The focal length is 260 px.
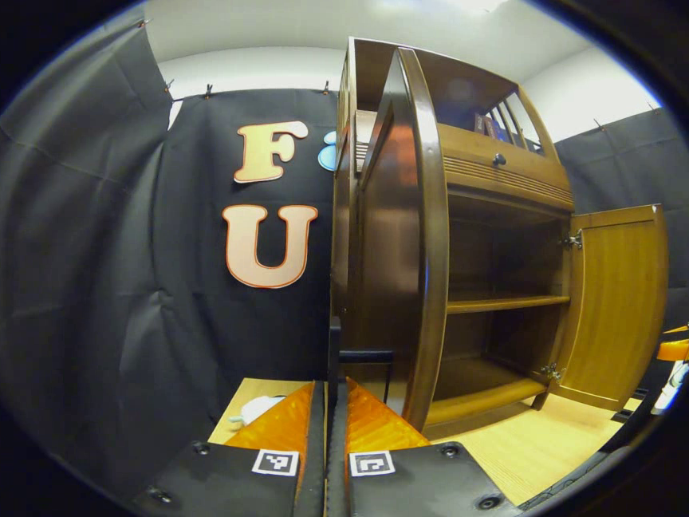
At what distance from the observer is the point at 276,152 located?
2.751 feet

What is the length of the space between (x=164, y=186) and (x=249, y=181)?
327mm

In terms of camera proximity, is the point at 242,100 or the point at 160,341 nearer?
the point at 160,341

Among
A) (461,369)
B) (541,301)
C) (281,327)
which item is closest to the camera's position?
(541,301)

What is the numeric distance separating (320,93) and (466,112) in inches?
24.54

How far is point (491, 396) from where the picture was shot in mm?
450

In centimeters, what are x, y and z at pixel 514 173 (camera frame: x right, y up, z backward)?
(36.0, 20.4, -42.2)

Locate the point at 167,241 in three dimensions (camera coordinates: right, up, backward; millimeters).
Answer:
(-611, 73, -732)

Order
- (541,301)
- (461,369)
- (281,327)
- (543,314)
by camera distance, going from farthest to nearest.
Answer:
1. (281,327)
2. (461,369)
3. (543,314)
4. (541,301)

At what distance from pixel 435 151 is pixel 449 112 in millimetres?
962

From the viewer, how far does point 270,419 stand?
0.085m

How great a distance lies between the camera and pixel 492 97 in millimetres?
631

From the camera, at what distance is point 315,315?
0.856 m

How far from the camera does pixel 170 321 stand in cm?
70.5

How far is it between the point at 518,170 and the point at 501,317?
55.6cm

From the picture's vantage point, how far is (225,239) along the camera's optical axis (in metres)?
0.817

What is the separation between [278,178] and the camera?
0.834 m

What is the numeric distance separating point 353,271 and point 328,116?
0.862 m

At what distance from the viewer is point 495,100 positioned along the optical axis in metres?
0.636

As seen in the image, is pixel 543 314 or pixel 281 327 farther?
pixel 281 327

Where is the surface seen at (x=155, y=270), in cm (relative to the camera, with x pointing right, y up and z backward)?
(-63.1, -3.9, -68.7)

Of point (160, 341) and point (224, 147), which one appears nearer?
point (160, 341)

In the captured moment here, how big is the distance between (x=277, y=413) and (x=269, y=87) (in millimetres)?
1347
